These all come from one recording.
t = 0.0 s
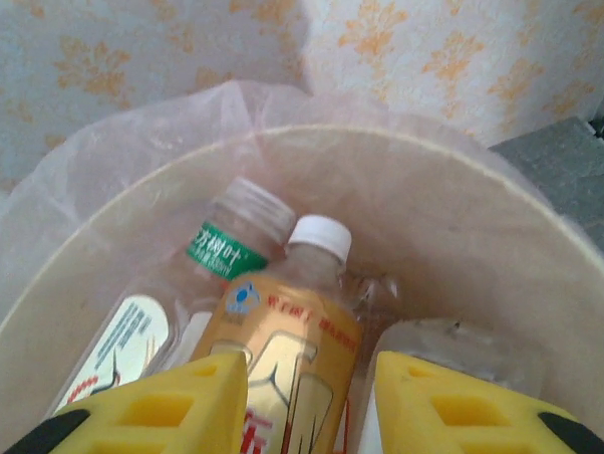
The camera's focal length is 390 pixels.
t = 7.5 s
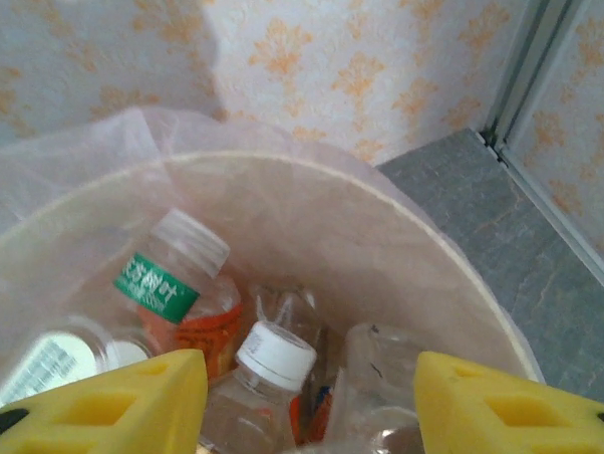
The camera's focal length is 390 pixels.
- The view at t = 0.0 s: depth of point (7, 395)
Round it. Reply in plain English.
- Relative to the camera, point (7, 395) sits at a depth of 17 cm.
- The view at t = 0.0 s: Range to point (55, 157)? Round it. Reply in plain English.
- Along the camera's viewing axis, point (55, 157) is 18 cm out.
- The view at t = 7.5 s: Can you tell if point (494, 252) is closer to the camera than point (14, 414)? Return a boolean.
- false
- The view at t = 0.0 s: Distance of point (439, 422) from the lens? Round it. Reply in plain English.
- Point (439, 422) is at a depth of 6 cm.
